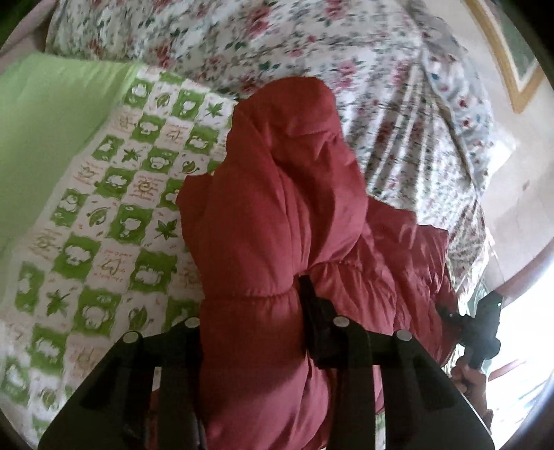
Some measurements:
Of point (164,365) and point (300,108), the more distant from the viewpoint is point (300,108).
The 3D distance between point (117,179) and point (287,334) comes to 9.3 in.
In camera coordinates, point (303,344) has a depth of 3.3 in.
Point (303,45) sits 8.0 in from the camera.
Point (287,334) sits 3.2 in from the camera.
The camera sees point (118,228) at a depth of 6.9 in.
